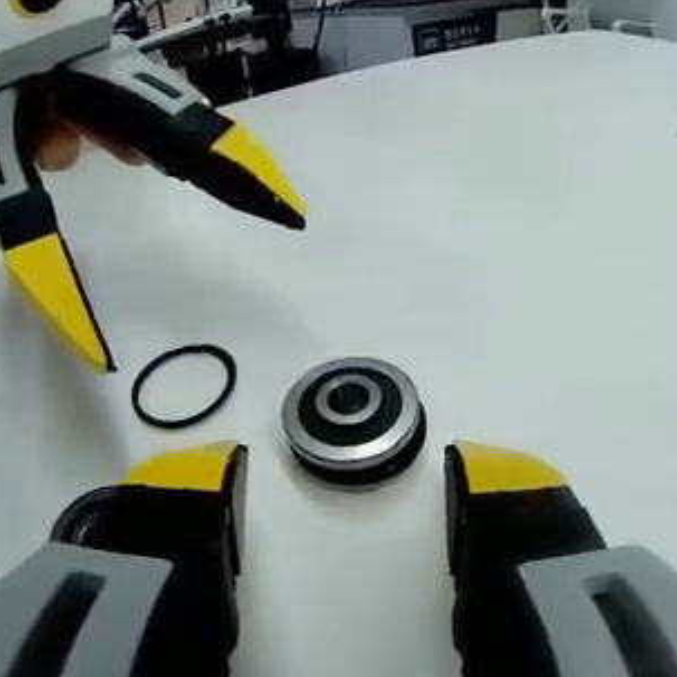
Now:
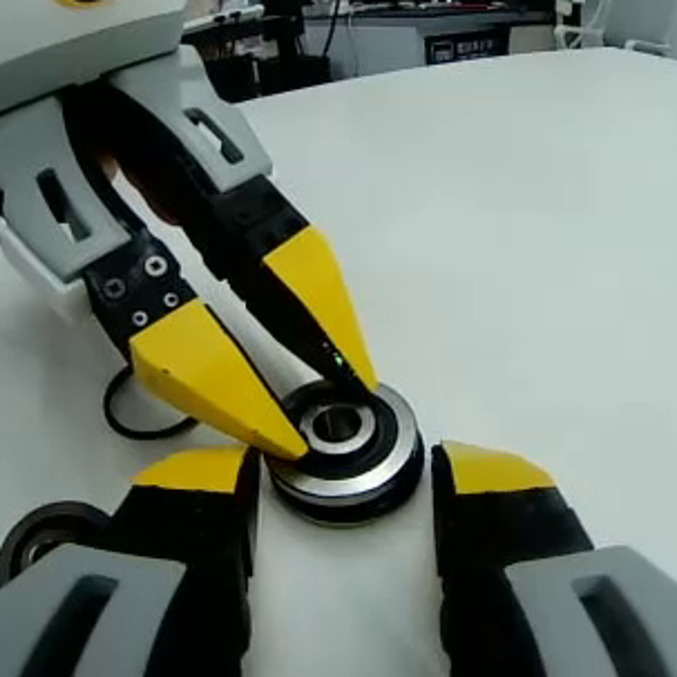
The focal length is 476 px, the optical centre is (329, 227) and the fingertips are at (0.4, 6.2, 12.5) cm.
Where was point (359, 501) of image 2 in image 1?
[368, 465]
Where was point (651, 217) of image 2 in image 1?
[634, 201]
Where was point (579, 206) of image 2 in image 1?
[564, 193]
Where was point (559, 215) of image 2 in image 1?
[545, 202]
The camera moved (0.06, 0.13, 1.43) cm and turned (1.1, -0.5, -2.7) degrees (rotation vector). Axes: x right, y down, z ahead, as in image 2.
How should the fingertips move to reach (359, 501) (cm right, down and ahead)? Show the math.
Same point in image 1: (368, 465)
Lens distortion: too large to triangulate
Estimated depth ≈ 10.1 cm
Right of the camera ≈ 0.7 cm
Down from the camera ≈ 6.6 cm
Offset = (right, down, depth) − fingertips = (0.7, 6.6, 10.1) − (0.4, 6.2, 12.5) = (0.3, 0.4, -2.4) cm
Between the fingers? yes
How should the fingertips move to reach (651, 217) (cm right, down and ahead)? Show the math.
Same point in image 1: (634, 201)
Lens distortion: too large to triangulate
Estimated depth ≈ 22.4 cm
Right of the camera ≈ 18.1 cm
Down from the camera ≈ -0.5 cm
Offset = (right, down, depth) − fingertips = (18.1, -0.5, 22.4) − (0.4, 6.2, 12.5) = (17.7, -6.7, 9.9) cm
Between the fingers? no
